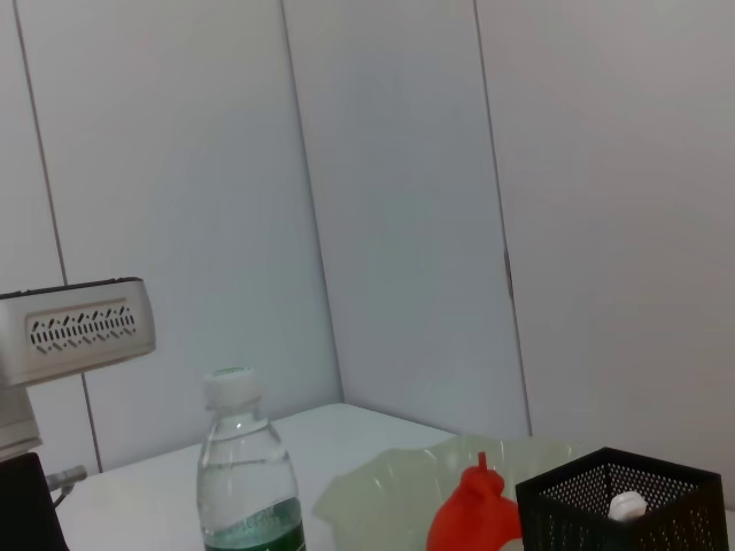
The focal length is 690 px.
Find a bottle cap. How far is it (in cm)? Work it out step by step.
Location: (233, 387)
Endpoints: (205, 392), (257, 383)
Size in pixels = √((257 - 205)² + (392 - 383)²) = 53 px
Actual size ≈ 3.0 cm
Distance = focal length × actual size / size in pixels = 690 × 3.0 / 53 = 39.1 cm
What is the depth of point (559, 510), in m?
0.340
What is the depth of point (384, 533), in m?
0.537
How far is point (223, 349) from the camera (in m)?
0.941
